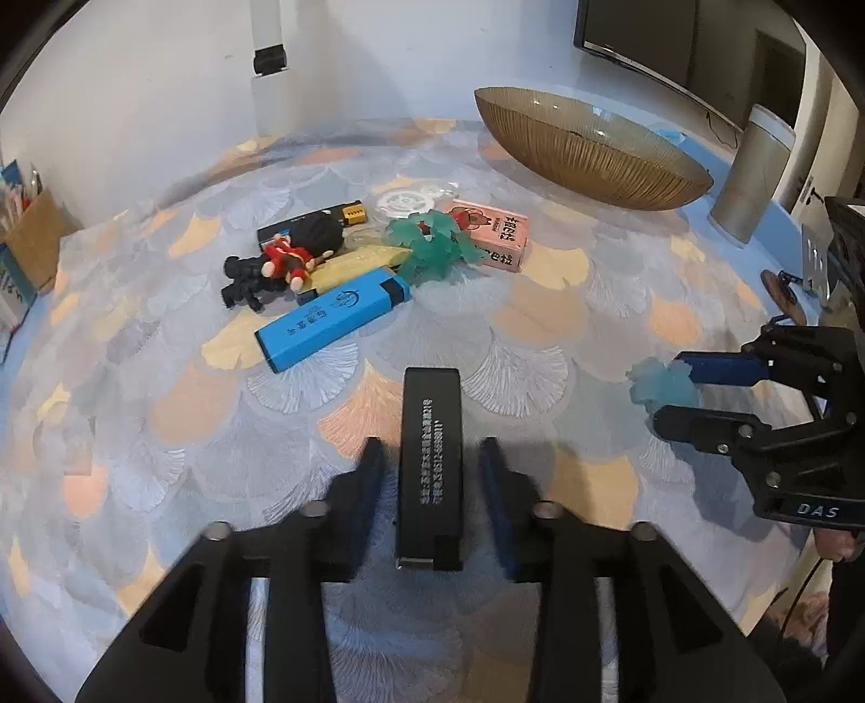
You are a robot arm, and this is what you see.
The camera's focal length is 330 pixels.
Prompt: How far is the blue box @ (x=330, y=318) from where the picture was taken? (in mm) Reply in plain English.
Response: In this image, the depth of the blue box @ (x=330, y=318) is roughly 153 mm.

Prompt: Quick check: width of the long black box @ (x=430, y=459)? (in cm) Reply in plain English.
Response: The real width of the long black box @ (x=430, y=459) is roughly 2.3 cm.

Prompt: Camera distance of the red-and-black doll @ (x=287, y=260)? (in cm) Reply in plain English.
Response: The depth of the red-and-black doll @ (x=287, y=260) is 15.5 cm.

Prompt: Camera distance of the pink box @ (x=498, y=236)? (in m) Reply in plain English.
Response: Measured from the camera, the pink box @ (x=498, y=236) is 0.184 m away.

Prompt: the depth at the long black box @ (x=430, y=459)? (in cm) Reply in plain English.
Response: In this image, the depth of the long black box @ (x=430, y=459) is roughly 11.7 cm.

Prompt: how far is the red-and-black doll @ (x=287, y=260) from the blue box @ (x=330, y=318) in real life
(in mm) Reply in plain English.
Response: The red-and-black doll @ (x=287, y=260) lies at a distance from the blue box @ (x=330, y=318) of about 41 mm.

